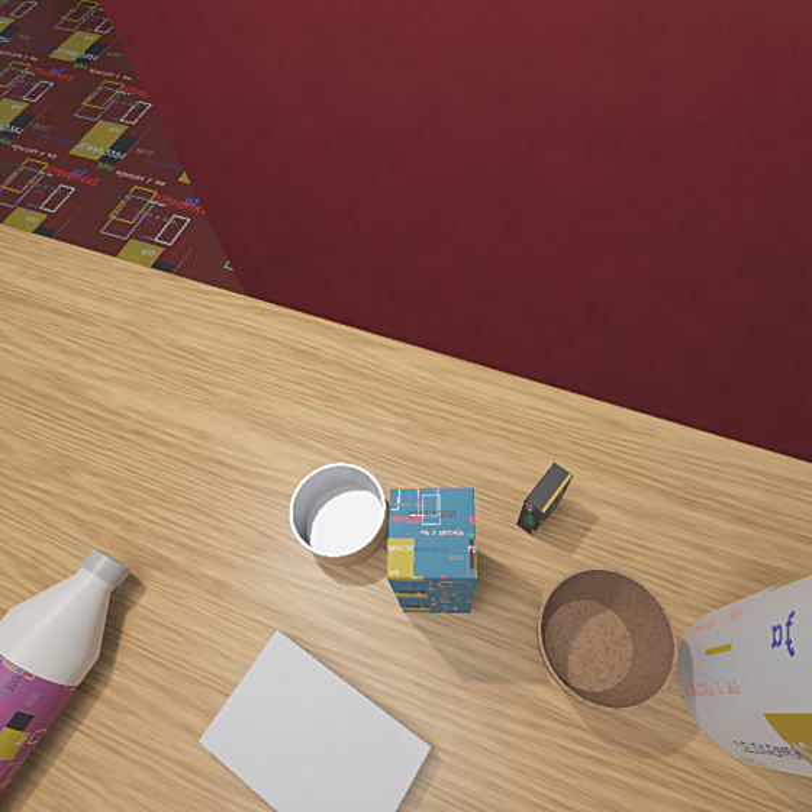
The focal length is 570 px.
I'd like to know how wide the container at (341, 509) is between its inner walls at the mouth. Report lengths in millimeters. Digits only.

63

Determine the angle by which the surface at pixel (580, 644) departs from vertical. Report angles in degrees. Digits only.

90

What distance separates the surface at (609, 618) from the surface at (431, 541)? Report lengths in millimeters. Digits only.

162

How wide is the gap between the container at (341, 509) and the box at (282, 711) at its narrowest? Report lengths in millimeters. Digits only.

53

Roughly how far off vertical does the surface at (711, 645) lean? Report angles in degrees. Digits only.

0

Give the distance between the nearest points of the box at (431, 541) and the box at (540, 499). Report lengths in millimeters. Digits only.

38

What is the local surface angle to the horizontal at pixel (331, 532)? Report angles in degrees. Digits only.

0

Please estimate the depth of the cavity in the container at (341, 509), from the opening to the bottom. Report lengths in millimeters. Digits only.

38

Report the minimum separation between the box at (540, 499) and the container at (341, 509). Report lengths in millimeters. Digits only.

93

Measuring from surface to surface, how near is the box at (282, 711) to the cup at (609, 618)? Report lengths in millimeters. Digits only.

84

